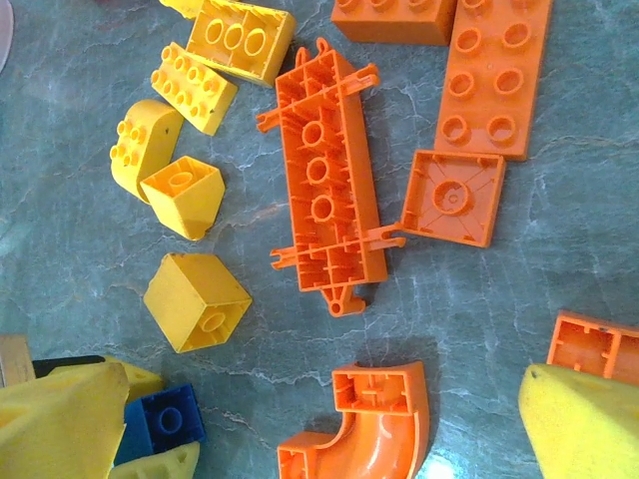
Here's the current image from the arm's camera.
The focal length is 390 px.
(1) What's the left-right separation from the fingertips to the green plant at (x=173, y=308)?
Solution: I can't tell, because I don't see any green plant.
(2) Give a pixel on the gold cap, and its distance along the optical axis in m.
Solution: I can't spot any gold cap.
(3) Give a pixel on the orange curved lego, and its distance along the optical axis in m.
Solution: (x=364, y=424), 0.150 m
